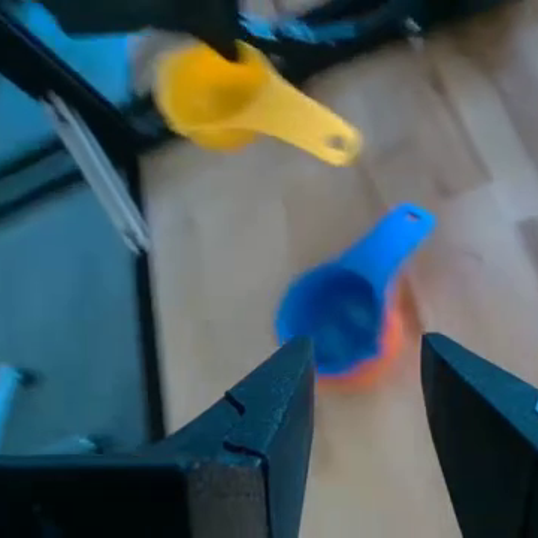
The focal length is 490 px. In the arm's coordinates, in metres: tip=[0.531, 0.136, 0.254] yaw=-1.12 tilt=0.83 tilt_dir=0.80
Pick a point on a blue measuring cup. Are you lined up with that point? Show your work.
Blue measuring cup: pixel (336, 298)
Going straight down, the gripper lands at: (476, 435)
Offset right in the picture ≈ -0.081 m
Offset up in the picture ≈ 0.092 m
Picture right, in the arm's axes = (cos(yaw), sin(yaw)) = (cos(-1.12), sin(-1.12)) = (0.436, -0.900)
Picture up, in the arm's axes = (-sin(yaw), cos(yaw)) = (0.900, 0.436)
Move = offset right × picture right + offset up × picture up = -0.081 × (0.436, -0.900) + 0.092 × (0.900, 0.436) = (0.047, 0.113) m
Target = tip + move = (0.531, 0.136) + (0.047, 0.113) = (0.578, 0.249) m
Length of the move = √(0.047² + 0.113²) = 0.122 m
Lined up (within 0.02 m)? 0.122 ≥ 0.02, so no
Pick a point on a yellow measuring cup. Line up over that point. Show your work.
Yellow measuring cup: pixel (226, 99)
Going straight down, the gripper lands at: (476, 435)
Offset right in the picture ≈ -0.125 m
Offset up in the picture ≈ 0.206 m
Picture right, in the arm's axes = (cos(yaw), sin(yaw)) = (cos(-1.12), sin(-1.12)) = (0.436, -0.900)
Picture up, in the arm's axes = (-sin(yaw), cos(yaw)) = (0.900, 0.436)
Move = offset right × picture right + offset up × picture up = -0.125 × (0.436, -0.900) + 0.206 × (0.900, 0.436) = (0.131, 0.202) m
Target = tip + move = (0.531, 0.136) + (0.131, 0.202) = (0.662, 0.338) m
Length of the move = √(0.131² + 0.202²) = 0.241 m
Lined up before moving (within 0.02 m)? 0.241 ≥ 0.02, so no
